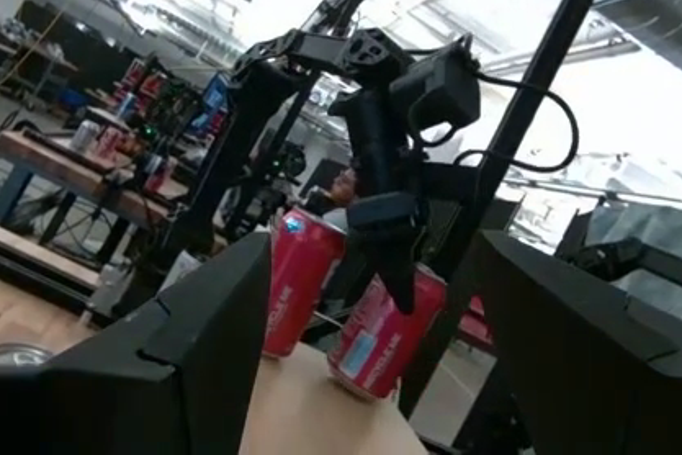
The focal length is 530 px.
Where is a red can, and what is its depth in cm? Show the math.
Pixel: (368, 359)
Edges: (353, 308), (417, 346)
Apparent size = sqrt((417 - 353)^2 + (346 - 308)^2) = 74 px
True size ≈ 6.7 cm
Depth = focal length * true size / apparent size = 530 * 6.7 / 74 = 48.0 cm
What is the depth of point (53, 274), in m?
0.74
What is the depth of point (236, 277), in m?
0.08
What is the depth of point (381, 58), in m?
0.51
